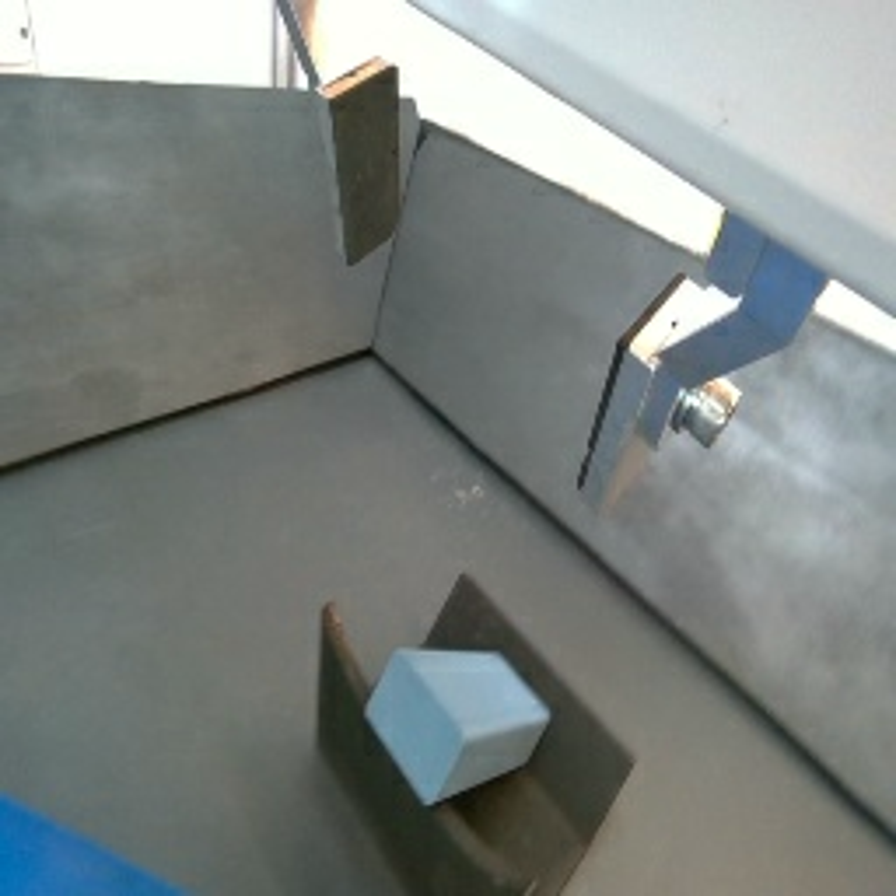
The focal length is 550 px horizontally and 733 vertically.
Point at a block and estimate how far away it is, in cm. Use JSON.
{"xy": [453, 722], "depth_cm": 20.6}
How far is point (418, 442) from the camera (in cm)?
48.0
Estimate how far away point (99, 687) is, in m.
0.285
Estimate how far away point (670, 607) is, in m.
0.378
